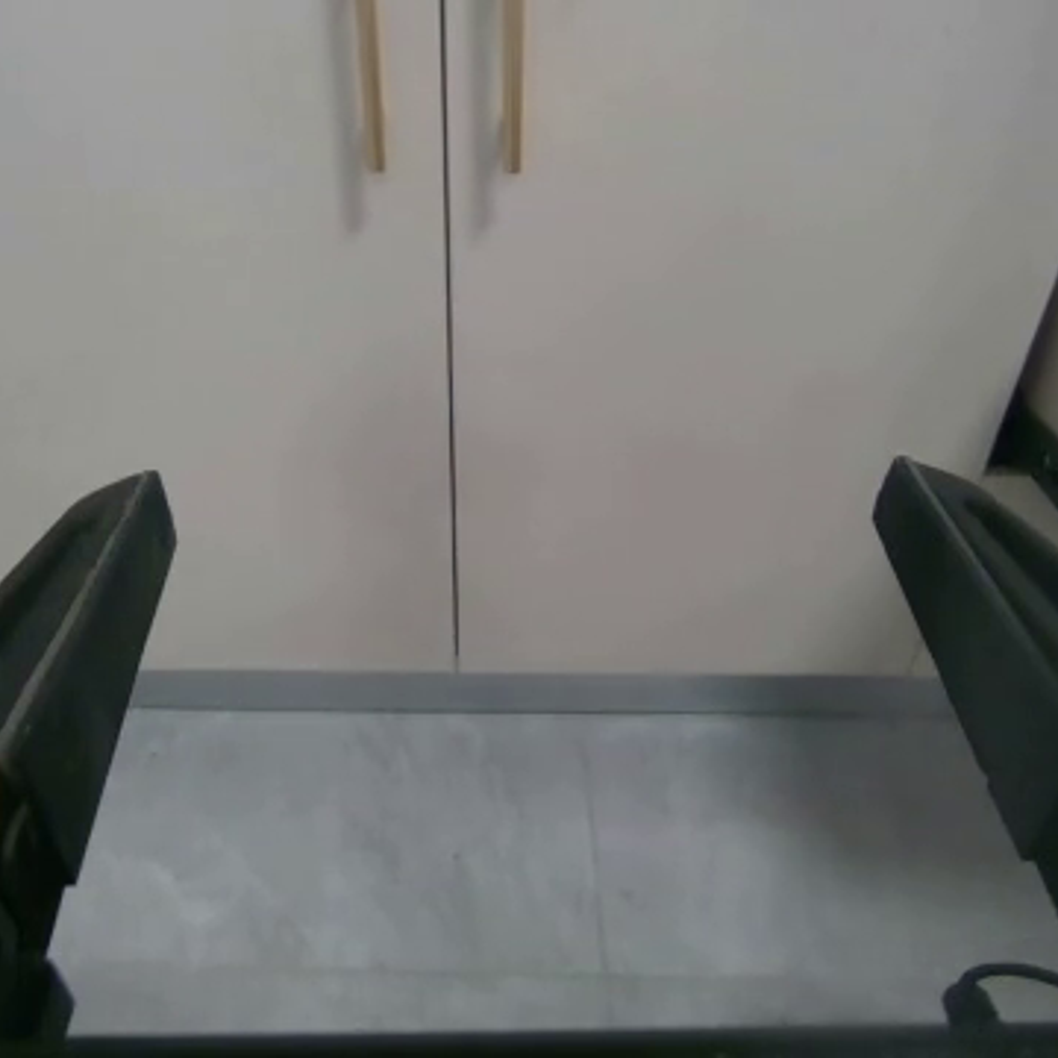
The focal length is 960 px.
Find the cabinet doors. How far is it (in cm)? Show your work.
Location: (462, 295)
Edge pixels: (454, 336), (1030, 336)
Span in pixels = 1030 - 454 = 576 px
Physical span ≈ 40.0 cm
Distance from the camera = focal length · physical span / span in pixels = 960 · 40.0 / 576 = 66.7 cm
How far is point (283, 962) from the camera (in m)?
0.783
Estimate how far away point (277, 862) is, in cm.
86.1
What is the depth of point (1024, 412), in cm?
69.8
